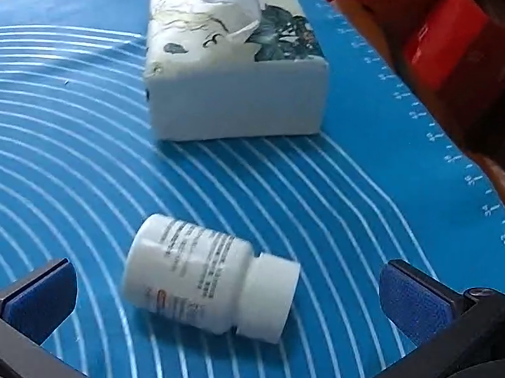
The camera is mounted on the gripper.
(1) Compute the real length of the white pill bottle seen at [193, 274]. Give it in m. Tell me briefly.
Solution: Estimated 0.059 metres.
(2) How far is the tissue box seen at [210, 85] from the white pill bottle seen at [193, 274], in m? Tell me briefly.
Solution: Somewhere around 0.097 metres.
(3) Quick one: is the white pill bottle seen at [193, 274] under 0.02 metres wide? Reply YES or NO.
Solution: NO
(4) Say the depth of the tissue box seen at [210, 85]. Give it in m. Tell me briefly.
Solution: Roughly 0.221 metres.
